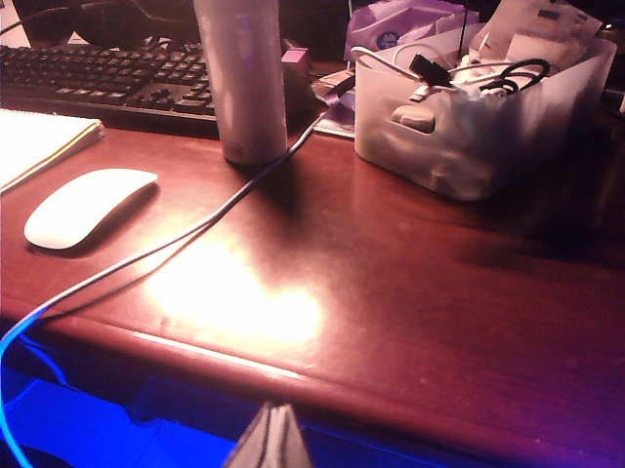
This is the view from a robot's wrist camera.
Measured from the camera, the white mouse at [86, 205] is thirty-six centimetres away.
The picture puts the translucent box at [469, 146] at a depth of thirty-four centimetres.
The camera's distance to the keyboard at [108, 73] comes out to fifty-seven centimetres.
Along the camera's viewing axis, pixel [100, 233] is thirty-four centimetres out.
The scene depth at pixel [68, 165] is forty-four centimetres.
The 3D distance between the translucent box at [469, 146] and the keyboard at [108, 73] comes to forty-seven centimetres.
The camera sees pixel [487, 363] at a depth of twenty-four centimetres.
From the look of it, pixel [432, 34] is fifty centimetres from the camera.
